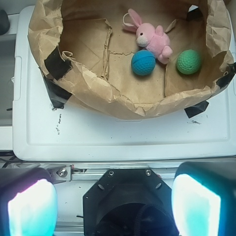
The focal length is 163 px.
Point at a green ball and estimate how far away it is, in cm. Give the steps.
Pixel: (188, 62)
Edge pixels: (176, 62), (201, 62)
Size in the image = 201 - 176 = 25 px
True size ≈ 3.8 cm
Depth = focal length * true size / size in the image = 163 * 3.8 / 25 = 24.8 cm
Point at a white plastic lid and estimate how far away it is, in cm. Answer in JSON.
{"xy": [126, 137], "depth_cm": 27.9}
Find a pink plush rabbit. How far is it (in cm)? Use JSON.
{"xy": [152, 38], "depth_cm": 26.1}
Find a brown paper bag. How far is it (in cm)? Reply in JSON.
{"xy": [107, 93], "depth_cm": 16.2}
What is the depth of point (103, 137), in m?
0.280
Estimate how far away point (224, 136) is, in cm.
27.3
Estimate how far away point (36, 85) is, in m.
0.290
